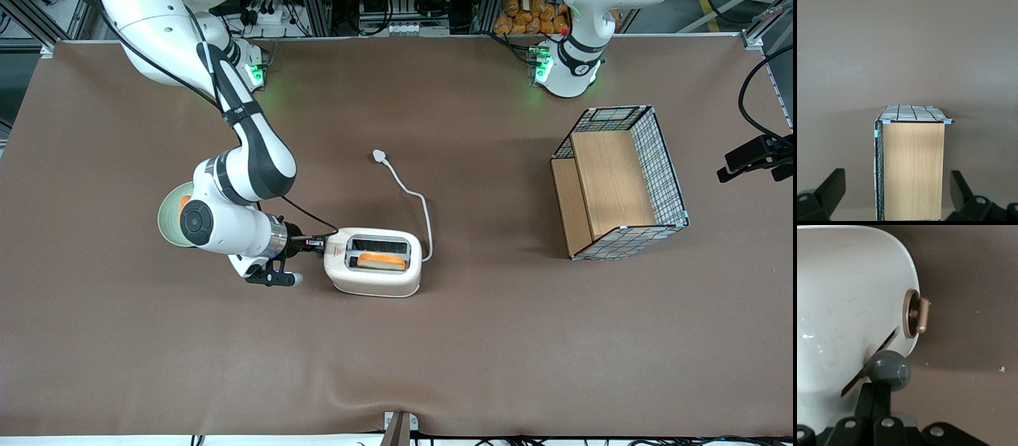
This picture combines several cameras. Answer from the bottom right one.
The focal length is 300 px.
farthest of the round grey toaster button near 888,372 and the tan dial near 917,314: tan dial
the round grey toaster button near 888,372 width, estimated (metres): 0.023
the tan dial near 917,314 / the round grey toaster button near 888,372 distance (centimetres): 9.2
